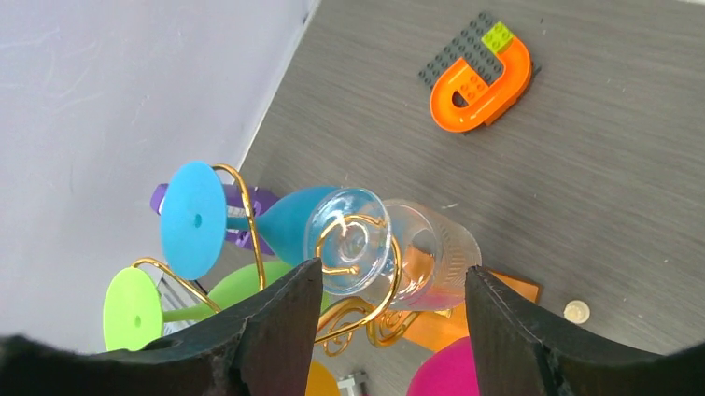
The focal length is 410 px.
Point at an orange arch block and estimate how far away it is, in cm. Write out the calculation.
Location: (490, 100)
Endpoints: (430, 108), (531, 69)
Span in pixels = √((531 − 430)² + (108 − 69)²) = 108 px
Real span ≈ 13.7 cm
Distance = focal length × real span / span in pixels = 410 × 13.7 / 108 = 52.0 cm
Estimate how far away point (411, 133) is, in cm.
59.9
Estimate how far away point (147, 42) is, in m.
0.63
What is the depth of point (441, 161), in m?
0.57
